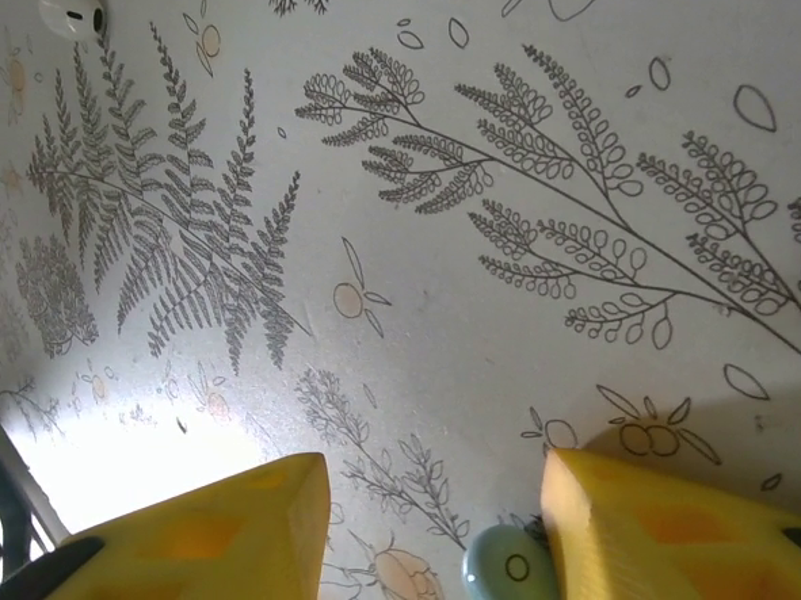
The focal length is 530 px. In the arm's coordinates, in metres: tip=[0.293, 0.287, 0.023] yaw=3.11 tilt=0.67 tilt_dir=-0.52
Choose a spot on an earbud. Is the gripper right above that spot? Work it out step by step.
Earbud: at (72, 10)
Spot straight below the gripper: (473, 450)
Offset right in the image ≈ -0.124 m
Offset up in the image ≈ 0.104 m
Image right, in the arm's axes = (cos(yaw), sin(yaw)) = (cos(3.11), sin(3.11)) = (-1.000, 0.032)
Image up, in the arm's axes = (-sin(yaw), cos(yaw)) = (-0.032, -1.000)
Move = offset right * image right + offset up * image up = -0.124 * (-1.000, 0.032) + 0.104 * (-0.032, -1.000) = (0.121, -0.108) m
Target = tip + move = (0.293, 0.287) + (0.121, -0.108) = (0.414, 0.179) m
Length of the move = sqrt(0.121^2 + (-0.108)^2) = 0.162 m
Lined up (within 0.02 m)? 0.162 >= 0.02, so no
